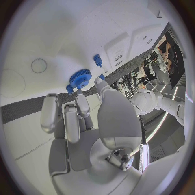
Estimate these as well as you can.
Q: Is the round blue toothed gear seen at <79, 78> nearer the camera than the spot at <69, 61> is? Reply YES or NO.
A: NO
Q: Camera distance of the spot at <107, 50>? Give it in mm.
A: Roughly 92 mm.
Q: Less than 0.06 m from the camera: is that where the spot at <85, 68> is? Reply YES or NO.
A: NO
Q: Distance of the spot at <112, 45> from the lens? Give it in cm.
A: Roughly 8.5 cm.
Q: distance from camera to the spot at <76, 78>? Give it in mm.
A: The camera is 113 mm from the spot at <76, 78>.
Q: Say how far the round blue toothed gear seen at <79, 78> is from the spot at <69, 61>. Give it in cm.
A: About 4.9 cm.
